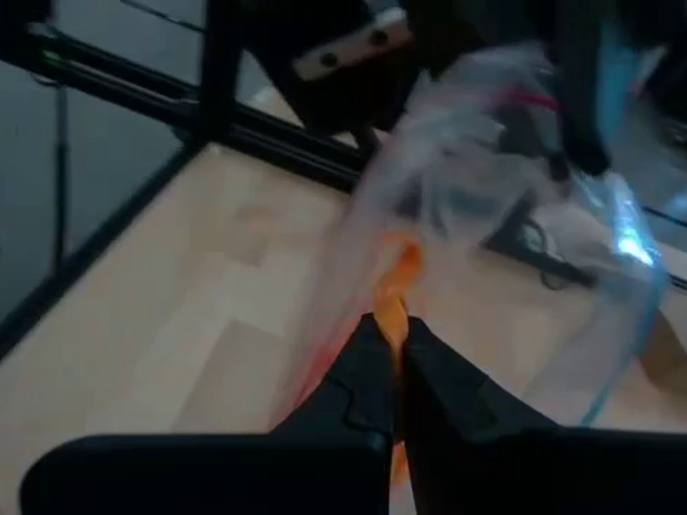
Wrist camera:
(1) How far does the surface at <47, 338> lie from the point of view of this shot? Reply in plain English.
Solution: It's roughly 31.9cm from the lens.
(2) How far does the surface at <634, 185> lie from the point of view of this shot? Reply in plain English.
Solution: It's roughly 298.0cm from the lens.
(3) How far does the surface at <291, 92> lie from the point of view of this shot? Reply in plain English.
Solution: It's roughly 17.7cm from the lens.
